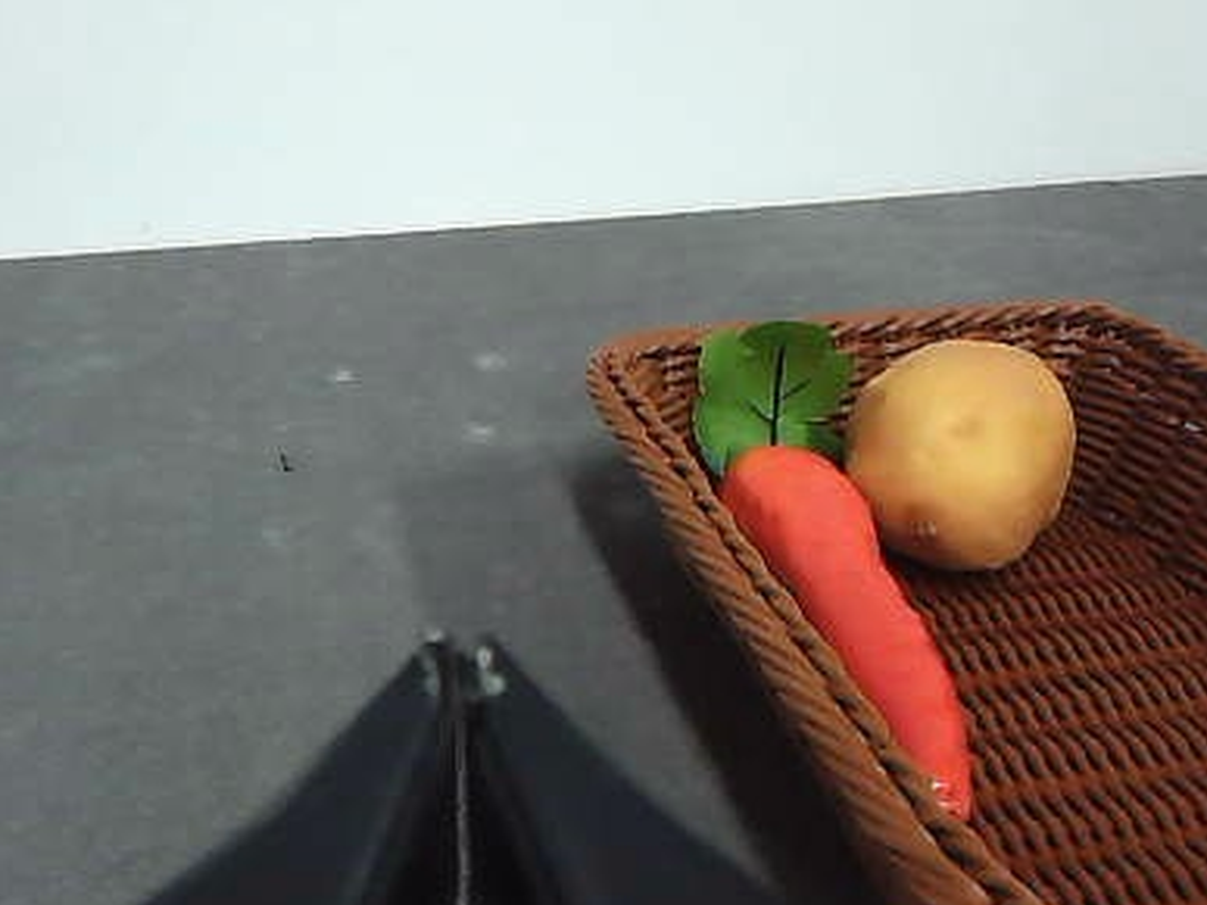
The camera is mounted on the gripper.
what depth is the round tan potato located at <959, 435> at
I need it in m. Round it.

0.40

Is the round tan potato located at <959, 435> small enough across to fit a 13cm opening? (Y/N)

Y.

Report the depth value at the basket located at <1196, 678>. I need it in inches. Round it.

15

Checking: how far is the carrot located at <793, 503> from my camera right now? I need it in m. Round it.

0.39

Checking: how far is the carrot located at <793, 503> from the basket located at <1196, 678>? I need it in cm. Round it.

11

